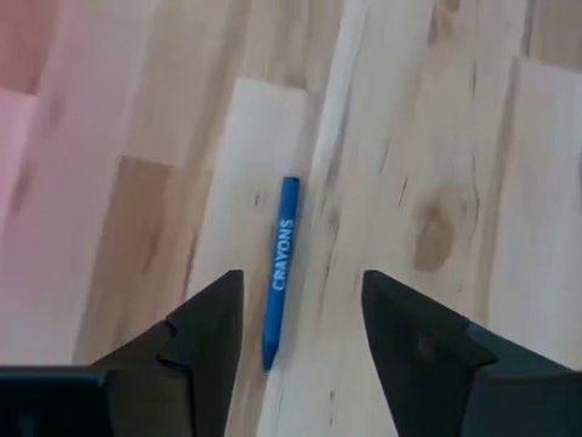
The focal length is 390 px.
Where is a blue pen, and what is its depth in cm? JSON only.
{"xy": [289, 198], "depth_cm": 18.1}
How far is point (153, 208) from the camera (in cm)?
18.4
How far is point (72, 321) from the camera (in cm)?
17.8
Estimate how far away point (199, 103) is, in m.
0.19
